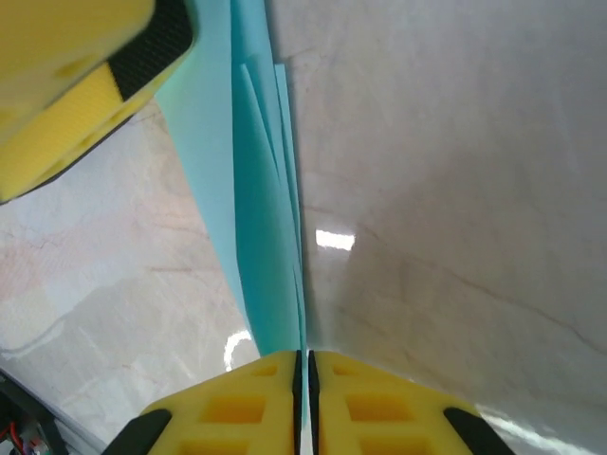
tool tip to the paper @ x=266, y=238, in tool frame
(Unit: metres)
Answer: left 0.010, then up 0.028, then forward 0.016
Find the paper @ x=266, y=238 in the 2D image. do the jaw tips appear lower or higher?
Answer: lower
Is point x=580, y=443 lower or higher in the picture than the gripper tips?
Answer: lower
